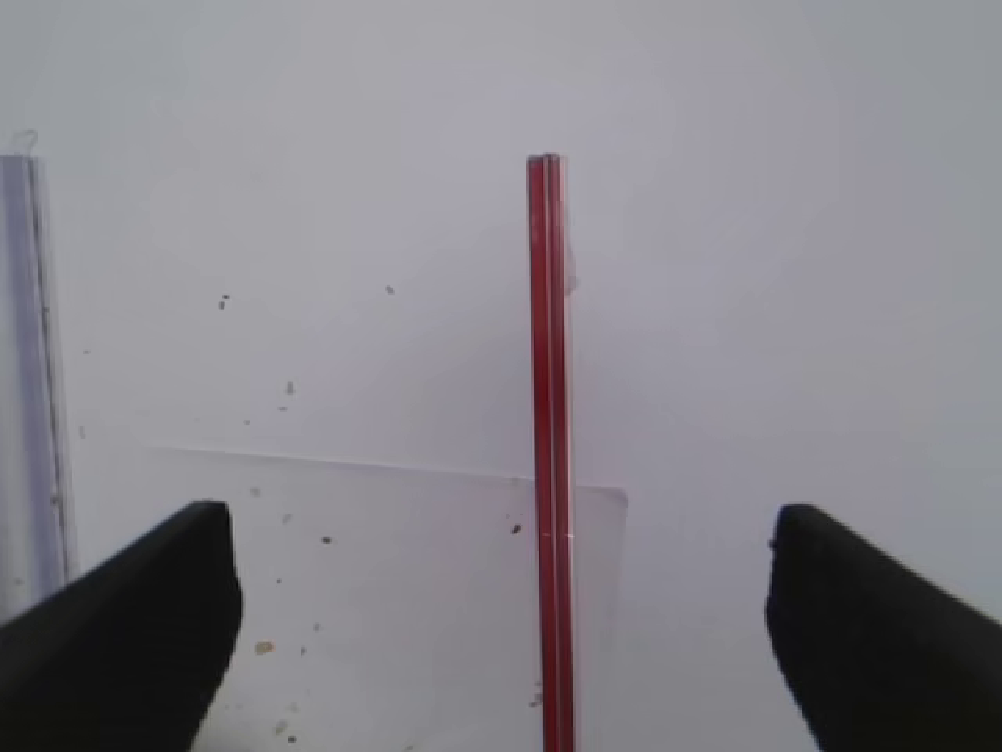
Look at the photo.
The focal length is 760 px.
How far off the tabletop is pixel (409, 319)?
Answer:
Its height is 0.0 cm.
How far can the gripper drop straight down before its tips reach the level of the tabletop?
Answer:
The tips are 12.9 cm up.
